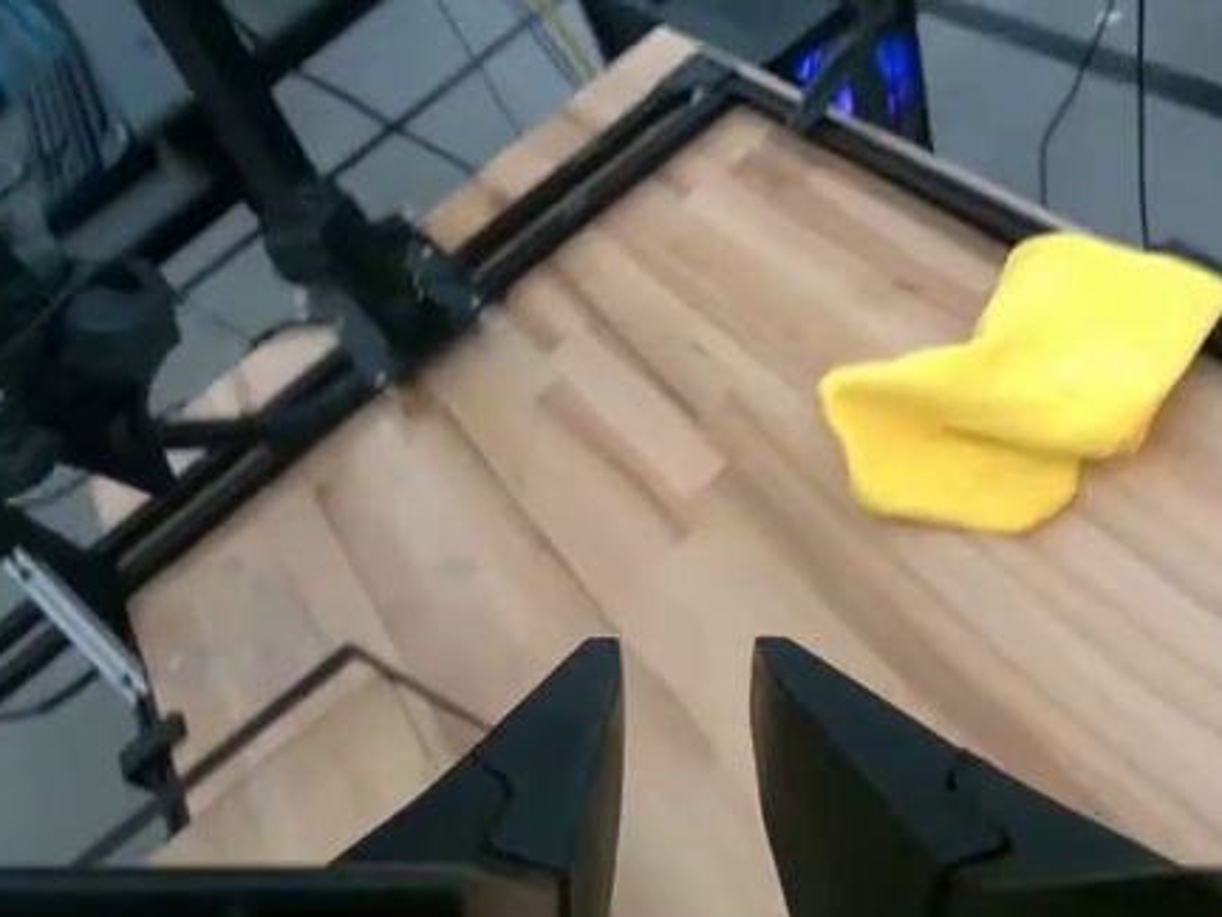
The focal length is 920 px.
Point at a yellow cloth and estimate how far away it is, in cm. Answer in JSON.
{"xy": [1031, 383], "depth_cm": 54.6}
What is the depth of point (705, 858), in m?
0.522
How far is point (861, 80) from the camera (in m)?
0.787
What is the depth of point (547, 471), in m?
0.719
